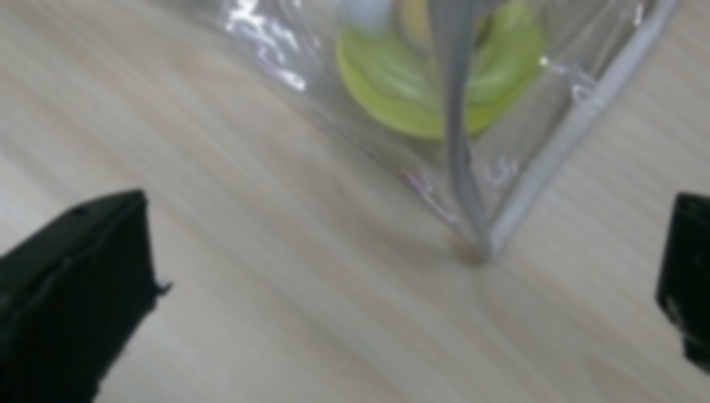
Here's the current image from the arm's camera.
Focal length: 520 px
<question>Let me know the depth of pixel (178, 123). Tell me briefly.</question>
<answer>Depth: 252 mm.</answer>
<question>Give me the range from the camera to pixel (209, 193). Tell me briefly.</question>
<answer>About 249 mm from the camera.</answer>
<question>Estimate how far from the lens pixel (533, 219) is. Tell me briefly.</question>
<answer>252 mm from the camera.</answer>
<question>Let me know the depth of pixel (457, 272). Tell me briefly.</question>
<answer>249 mm or so.</answer>
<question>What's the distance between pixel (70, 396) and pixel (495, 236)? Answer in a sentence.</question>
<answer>My estimate is 206 mm.</answer>
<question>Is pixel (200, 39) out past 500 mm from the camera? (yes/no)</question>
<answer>No</answer>
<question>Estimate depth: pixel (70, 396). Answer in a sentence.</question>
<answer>I'd say 69 mm.</answer>
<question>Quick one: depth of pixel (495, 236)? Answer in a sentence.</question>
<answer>It's 247 mm away.</answer>
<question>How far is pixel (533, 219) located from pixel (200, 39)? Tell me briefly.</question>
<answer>approx 187 mm</answer>
